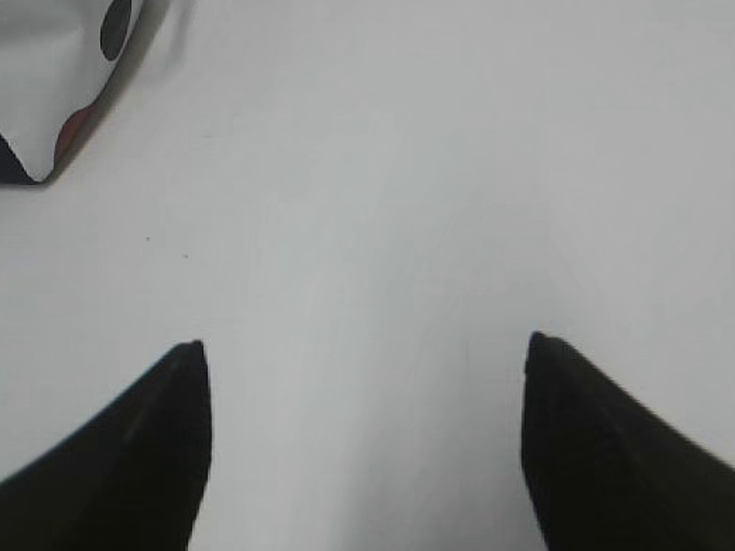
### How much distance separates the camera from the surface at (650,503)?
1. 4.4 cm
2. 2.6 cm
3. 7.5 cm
3.

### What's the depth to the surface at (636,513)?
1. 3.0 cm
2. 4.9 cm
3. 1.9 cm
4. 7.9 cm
4.

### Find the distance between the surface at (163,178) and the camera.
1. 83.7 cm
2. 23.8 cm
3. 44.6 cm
3.

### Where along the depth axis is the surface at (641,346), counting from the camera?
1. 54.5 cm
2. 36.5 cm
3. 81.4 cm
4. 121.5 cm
2.

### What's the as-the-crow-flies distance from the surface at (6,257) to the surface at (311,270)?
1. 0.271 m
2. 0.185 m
2.

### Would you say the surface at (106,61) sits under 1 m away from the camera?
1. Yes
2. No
1.

